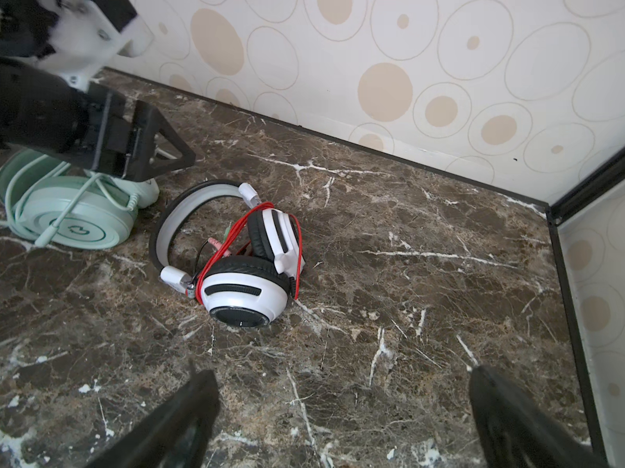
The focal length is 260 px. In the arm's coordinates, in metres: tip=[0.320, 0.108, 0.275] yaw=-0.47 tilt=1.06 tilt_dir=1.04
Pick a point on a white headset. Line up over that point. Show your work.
White headset: at (247, 292)
Going straight down, the gripper lands at: (315, 408)
Gap right in the picture ≈ -0.081 m
Gap up in the picture ≈ 0.095 m
Picture right, in the arm's axes = (cos(yaw), sin(yaw)) = (cos(-0.47), sin(-0.47)) = (0.892, -0.453)
Picture up, in the arm's axes = (-sin(yaw), cos(yaw)) = (0.453, 0.892)
Move = gap right · picture right + gap up · picture up = -0.081 · (0.892, -0.453) + 0.095 · (0.453, 0.892) = (-0.029, 0.121) m
Target = tip + move = (0.320, 0.108) + (-0.029, 0.121) = (0.291, 0.229) m
Distance to move = √((-0.029)² + 0.121²) = 0.124 m
Lined up to begin with (within 0.02 m)? 0.124 ≥ 0.02, so no
